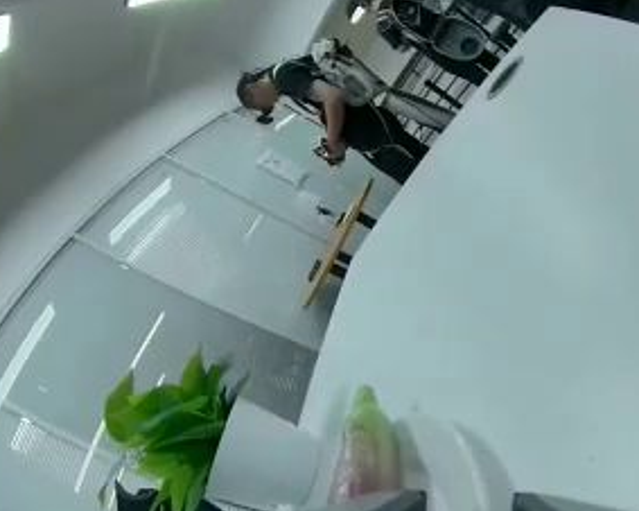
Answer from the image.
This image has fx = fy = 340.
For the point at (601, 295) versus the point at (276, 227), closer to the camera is the point at (601, 295).
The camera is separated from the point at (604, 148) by 131mm.
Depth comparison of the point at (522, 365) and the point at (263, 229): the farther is the point at (263, 229).
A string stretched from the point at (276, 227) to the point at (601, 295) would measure 3156mm.
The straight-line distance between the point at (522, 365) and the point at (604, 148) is 120mm.
